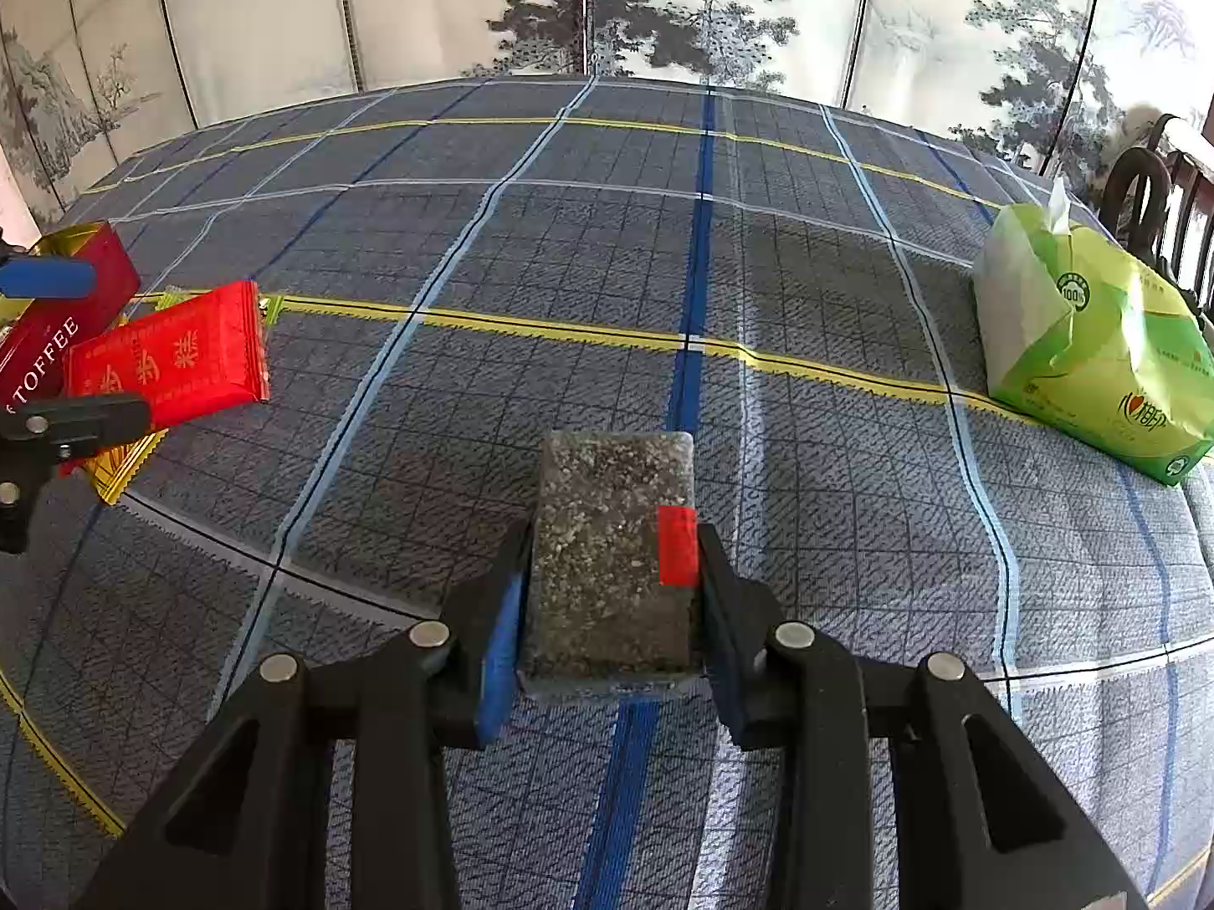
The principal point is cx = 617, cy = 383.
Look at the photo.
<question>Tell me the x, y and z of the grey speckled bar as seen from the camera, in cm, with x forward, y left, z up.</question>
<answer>[9.9, -0.1, -3.2]</answer>
